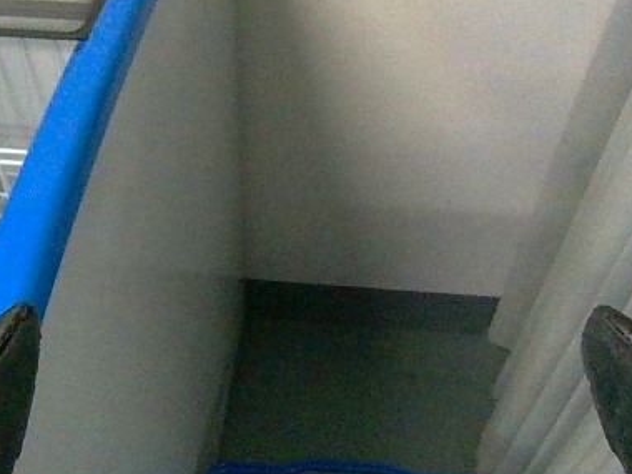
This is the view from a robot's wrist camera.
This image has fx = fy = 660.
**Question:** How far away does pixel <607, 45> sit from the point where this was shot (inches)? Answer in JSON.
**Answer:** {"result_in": 29.1}

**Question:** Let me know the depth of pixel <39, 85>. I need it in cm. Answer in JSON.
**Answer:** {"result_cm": 76.6}

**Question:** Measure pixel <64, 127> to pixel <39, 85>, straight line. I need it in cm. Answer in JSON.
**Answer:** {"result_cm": 49.0}

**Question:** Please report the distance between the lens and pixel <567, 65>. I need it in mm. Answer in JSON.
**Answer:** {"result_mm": 782}

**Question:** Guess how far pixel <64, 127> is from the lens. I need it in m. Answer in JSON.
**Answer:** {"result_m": 0.338}

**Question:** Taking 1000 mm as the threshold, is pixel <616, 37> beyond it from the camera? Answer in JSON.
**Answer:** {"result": false}

